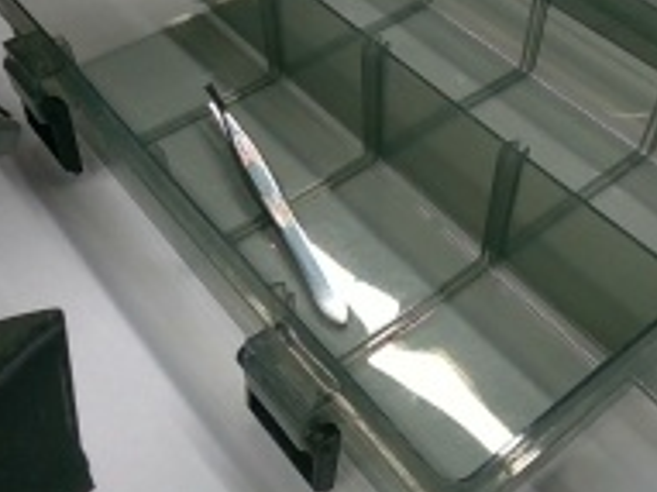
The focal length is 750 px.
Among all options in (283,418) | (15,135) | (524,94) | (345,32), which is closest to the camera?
(283,418)

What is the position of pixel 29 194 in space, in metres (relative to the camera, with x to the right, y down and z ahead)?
(-0.084, -0.014, 0.217)

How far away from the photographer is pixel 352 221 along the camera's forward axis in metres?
0.204

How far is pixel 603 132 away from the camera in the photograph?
0.222 meters

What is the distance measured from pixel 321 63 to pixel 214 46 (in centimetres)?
5.4

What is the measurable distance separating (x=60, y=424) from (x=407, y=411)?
0.097 metres

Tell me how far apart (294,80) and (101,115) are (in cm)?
7.4

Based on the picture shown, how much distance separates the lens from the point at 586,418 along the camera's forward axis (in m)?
0.135

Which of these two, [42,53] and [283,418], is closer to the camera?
[283,418]

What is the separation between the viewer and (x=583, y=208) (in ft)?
0.500

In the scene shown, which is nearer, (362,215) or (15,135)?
(15,135)

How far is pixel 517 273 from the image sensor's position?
187mm

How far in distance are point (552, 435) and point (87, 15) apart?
195 mm

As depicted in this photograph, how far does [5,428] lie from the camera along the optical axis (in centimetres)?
7.4

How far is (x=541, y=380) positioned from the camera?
171 millimetres

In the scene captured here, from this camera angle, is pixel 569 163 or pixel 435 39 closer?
pixel 569 163

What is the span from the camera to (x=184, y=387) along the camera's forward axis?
0.176 meters

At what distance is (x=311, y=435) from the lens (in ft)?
0.449

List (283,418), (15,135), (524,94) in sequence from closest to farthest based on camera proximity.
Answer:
(283,418), (15,135), (524,94)

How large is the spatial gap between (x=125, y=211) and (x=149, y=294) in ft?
0.099

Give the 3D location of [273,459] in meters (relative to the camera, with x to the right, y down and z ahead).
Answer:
(-0.012, 0.047, 0.163)

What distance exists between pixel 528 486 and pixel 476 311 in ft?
0.150

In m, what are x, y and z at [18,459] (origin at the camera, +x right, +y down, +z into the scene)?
(-0.031, 0.022, 0.077)
